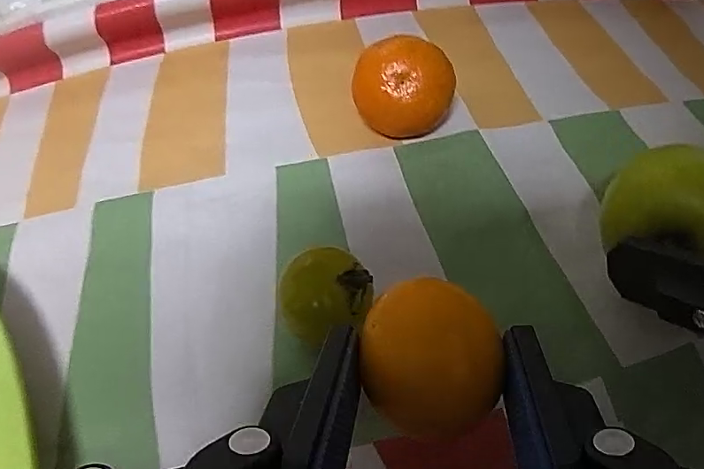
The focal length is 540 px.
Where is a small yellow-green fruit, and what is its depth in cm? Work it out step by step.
Location: (320, 294)
Edge pixels: (281, 317), (365, 268)
Size in pixels = sqrt((365 - 281)^2 + (317 - 268)^2) = 97 px
Real size: about 2.8 cm
Distance from the camera = focal length * real size / size in pixels = 540 * 2.8 / 97 = 15.6 cm
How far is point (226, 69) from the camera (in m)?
0.26
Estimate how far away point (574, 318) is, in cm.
16.7
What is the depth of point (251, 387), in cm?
14.7
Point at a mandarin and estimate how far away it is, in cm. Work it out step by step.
Location: (404, 86)
Edge pixels: (351, 87), (456, 87)
Size in pixels = 456 - 351 = 105 px
Real size: about 4.1 cm
Distance from the camera = focal length * real size / size in pixels = 540 * 4.1 / 105 = 21.1 cm
